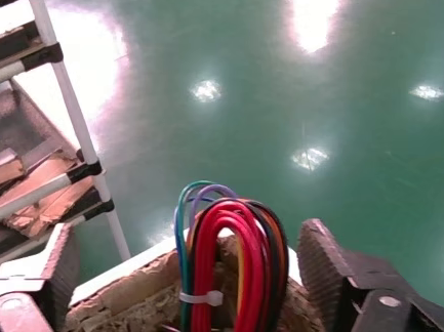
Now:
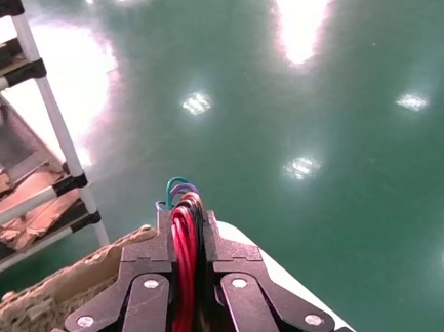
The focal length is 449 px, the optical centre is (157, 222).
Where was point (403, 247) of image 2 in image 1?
[418, 241]
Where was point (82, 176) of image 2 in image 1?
[97, 164]
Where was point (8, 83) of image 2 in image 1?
[24, 67]
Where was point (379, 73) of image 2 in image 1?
[397, 63]
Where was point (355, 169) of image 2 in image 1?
[370, 161]
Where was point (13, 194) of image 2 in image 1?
[27, 180]
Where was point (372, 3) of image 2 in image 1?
out of view
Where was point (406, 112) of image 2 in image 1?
[424, 103]
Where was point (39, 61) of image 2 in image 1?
[56, 46]
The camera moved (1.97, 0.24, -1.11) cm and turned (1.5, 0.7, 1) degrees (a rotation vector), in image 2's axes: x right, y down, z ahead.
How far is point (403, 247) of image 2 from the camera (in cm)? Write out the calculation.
Same point in image 1: (418, 241)
Lens distortion: small
Corrected for the turn = (418, 241) rotated by (-1.5, -0.7, -1) degrees = (411, 248)
Disparity in x = 411 - 403 = 8 px, too small to triangulate
Estimated depth ≈ 130.3 cm
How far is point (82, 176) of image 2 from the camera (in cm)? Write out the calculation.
Same point in image 1: (97, 164)
Lens distortion: small
Corrected for the turn = (97, 164) rotated by (-1.5, -0.7, -1) degrees = (91, 177)
Disparity in x = 91 - 82 = 9 px, too small to triangulate
Estimated depth ≈ 102.6 cm
